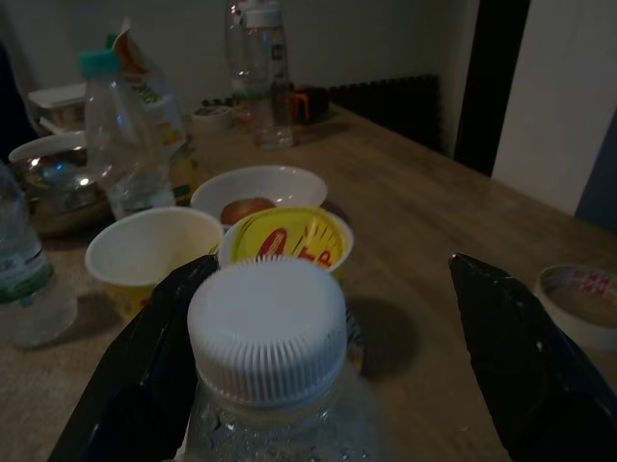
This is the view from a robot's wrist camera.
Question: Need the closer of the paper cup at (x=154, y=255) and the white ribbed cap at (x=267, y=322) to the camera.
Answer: The white ribbed cap.

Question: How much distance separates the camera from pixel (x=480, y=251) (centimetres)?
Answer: 41.8 cm.

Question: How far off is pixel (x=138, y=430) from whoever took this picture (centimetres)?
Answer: 6.5 cm.

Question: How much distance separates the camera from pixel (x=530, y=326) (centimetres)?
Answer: 7.3 cm.

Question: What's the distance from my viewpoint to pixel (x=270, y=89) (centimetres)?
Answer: 66.6 cm.

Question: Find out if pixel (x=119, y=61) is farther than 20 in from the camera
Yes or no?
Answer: No.

